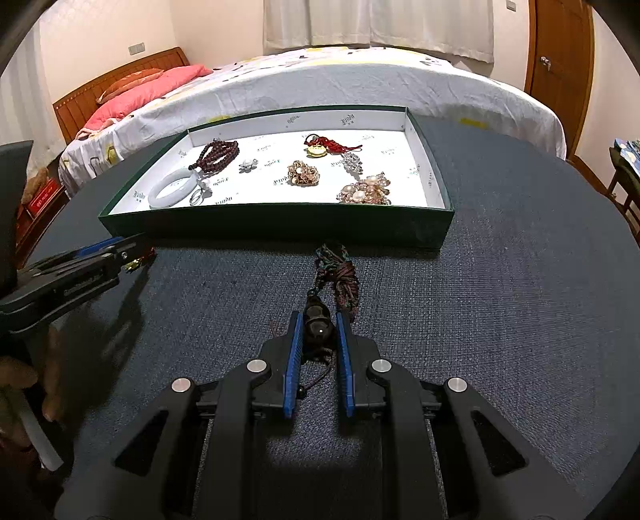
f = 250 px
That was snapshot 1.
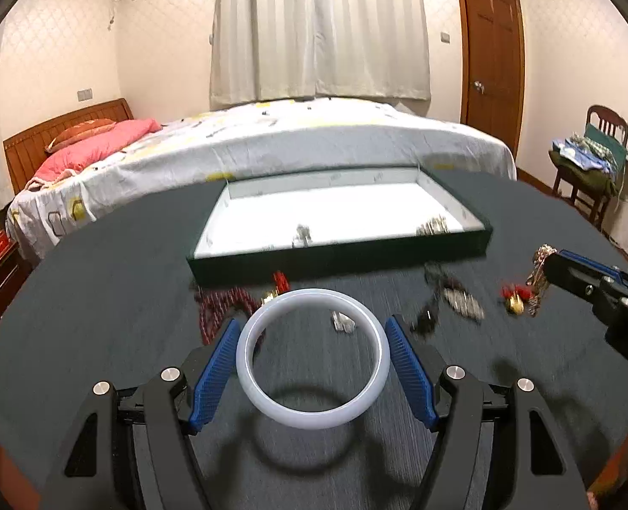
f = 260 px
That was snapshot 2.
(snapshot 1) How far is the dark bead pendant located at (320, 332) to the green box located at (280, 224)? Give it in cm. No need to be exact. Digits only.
7
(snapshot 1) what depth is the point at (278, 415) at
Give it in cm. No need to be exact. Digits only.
6
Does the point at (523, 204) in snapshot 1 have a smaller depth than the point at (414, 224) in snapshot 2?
yes
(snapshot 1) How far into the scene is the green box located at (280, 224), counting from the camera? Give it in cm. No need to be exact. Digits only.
15
